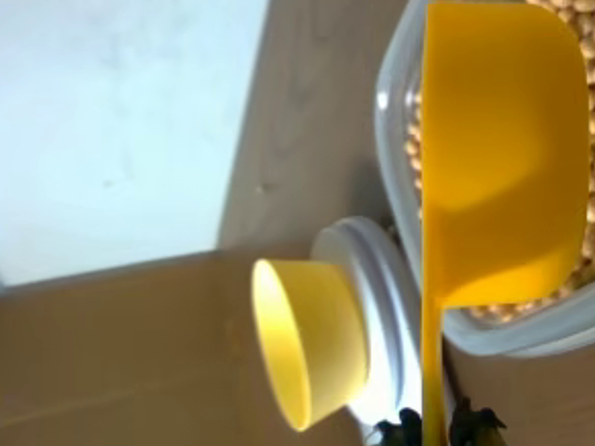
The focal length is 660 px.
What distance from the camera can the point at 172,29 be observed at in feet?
2.185

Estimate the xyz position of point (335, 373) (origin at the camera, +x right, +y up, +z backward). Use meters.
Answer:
(0.025, -0.094, -0.413)

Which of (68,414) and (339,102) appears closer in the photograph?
(339,102)

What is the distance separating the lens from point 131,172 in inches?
36.24

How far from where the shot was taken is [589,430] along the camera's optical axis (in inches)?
10.77

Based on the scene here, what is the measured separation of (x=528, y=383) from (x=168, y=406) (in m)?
0.961

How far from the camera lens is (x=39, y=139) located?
80.4 cm

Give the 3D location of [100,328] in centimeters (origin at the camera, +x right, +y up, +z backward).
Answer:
(-32.9, -18.4, -121.8)

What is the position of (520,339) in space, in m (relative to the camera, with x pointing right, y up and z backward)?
(0.069, -0.036, -0.195)

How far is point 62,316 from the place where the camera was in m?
1.217

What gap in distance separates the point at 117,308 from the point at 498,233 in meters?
1.192

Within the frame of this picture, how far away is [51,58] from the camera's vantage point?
67.3 centimetres

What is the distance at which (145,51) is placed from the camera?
68.9 cm

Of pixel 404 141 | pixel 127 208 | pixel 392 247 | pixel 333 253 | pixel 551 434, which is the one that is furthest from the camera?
pixel 127 208

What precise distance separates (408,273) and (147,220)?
73.5cm

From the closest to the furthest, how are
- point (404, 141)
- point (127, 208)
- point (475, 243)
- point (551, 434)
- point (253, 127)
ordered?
point (475, 243)
point (404, 141)
point (551, 434)
point (253, 127)
point (127, 208)

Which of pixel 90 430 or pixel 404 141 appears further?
pixel 90 430

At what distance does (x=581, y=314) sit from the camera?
165mm

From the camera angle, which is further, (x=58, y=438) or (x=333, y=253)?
(x=58, y=438)

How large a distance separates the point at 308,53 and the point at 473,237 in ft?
1.568

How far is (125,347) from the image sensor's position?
3.984 feet

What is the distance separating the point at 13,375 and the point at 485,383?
999 millimetres

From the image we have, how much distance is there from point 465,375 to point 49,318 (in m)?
0.979
